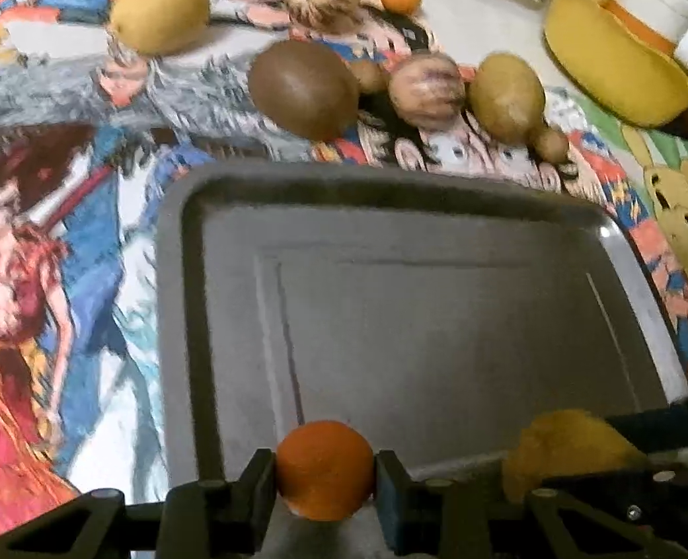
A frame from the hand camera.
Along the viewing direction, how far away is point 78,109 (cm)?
22.3 cm
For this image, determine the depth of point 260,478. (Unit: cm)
11.5 cm
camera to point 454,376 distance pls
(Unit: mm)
221 mm
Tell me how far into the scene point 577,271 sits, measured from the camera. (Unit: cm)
28.6 cm
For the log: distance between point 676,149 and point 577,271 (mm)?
317 mm
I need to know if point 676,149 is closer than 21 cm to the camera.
no
